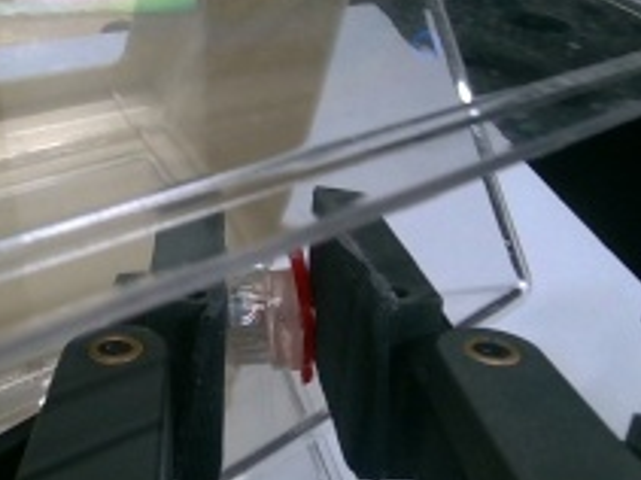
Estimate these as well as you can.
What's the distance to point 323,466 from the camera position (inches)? 9.3
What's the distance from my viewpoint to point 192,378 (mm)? 82
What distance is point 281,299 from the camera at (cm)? 10.0
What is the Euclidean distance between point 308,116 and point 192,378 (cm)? 13.0
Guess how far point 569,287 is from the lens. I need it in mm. 504
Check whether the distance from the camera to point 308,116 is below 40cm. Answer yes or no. Yes
